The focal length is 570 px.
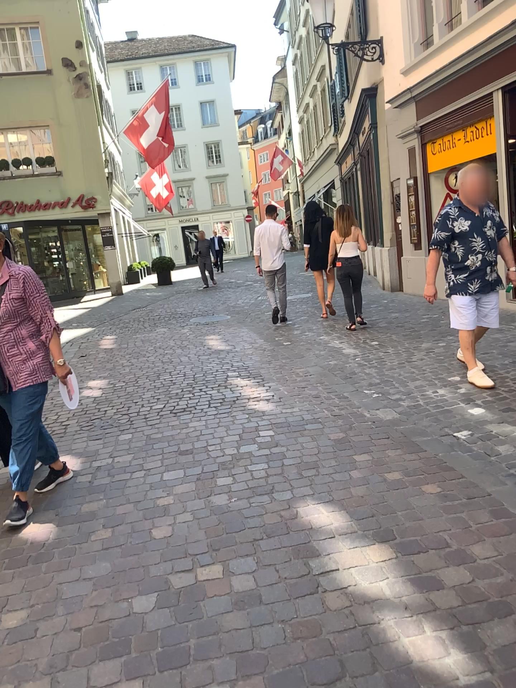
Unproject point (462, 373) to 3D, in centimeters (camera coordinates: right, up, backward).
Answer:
(172, -27, -487)

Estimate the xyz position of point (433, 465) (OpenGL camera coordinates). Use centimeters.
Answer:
(94, -67, -311)

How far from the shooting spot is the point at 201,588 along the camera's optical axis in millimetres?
2184

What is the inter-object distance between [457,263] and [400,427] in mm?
1407

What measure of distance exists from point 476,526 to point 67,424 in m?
3.28

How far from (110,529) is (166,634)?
35.0 inches

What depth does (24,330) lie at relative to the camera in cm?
297

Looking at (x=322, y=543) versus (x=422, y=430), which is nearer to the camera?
(x=322, y=543)

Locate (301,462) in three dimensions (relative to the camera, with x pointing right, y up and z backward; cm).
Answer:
(24, -69, -330)

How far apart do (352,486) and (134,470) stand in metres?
1.32

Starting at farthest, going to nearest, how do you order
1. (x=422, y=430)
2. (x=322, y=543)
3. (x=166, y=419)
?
(x=166, y=419) → (x=422, y=430) → (x=322, y=543)

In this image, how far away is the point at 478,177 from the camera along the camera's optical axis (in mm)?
4289

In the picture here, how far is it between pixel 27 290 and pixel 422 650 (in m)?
2.43

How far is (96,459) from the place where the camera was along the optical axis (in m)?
3.68

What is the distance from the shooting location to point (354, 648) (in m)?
1.80

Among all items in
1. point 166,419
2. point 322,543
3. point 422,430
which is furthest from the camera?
point 166,419

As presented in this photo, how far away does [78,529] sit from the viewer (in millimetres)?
2771

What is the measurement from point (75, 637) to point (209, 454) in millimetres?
1622

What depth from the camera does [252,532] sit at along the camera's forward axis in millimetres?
2559

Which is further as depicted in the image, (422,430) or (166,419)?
(166,419)

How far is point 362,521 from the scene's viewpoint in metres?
2.56

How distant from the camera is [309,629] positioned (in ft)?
6.24
